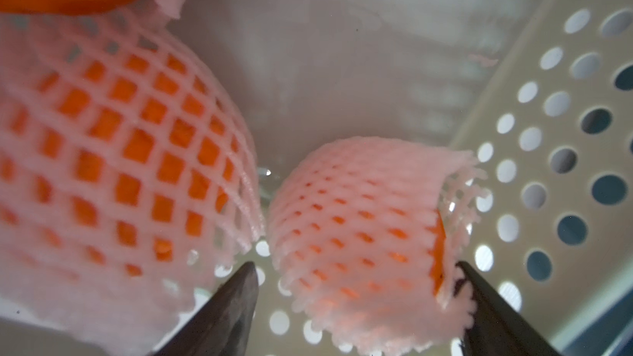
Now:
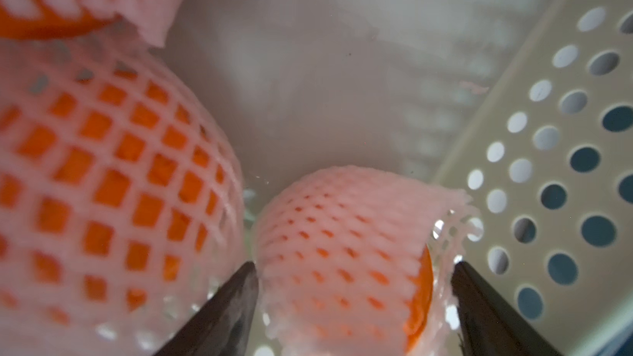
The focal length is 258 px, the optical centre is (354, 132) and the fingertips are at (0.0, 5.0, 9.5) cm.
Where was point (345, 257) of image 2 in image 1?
[360, 219]
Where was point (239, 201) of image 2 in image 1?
[253, 173]
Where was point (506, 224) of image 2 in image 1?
[516, 193]
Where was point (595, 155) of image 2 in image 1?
[607, 117]
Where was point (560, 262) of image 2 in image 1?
[571, 223]
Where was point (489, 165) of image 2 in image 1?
[499, 137]
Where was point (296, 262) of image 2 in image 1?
[311, 228]
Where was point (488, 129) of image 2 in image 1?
[498, 102]
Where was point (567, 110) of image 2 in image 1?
[579, 75]
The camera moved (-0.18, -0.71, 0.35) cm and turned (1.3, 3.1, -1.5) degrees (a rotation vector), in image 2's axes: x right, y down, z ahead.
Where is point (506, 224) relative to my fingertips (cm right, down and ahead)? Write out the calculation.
Match in image 1: (516, 193)
Lens distortion: small, but non-square pixels can throw off triangulation
Depth by eye ≈ 9.8 cm
Right of the camera ≈ 5.8 cm
Down from the camera ≈ 3.3 cm
Offset = (right, down, depth) - fingertips = (5.8, 3.3, 9.8) - (0.0, 5.0, 9.5) = (5.8, -1.7, 0.3) cm
Is that point where the fingertips would close? no
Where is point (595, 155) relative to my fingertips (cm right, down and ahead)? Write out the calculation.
Match in image 1: (607, 117)
Lens distortion: small, but non-square pixels can throw off triangulation
Depth by eye ≈ 8.3 cm
Right of the camera = (x - centre x) · depth / focal length = (595 - 354) · 8.3 / 258 = 7.8 cm
Down from the camera = (y - centre y) · depth / focal length = (155 - 132) · 8.3 / 258 = 0.7 cm
Offset = (right, down, depth) - fingertips = (7.8, 0.7, 8.3) - (0.0, 5.0, 9.5) = (7.8, -4.3, -1.2) cm
Is that point where the fingertips would close? no
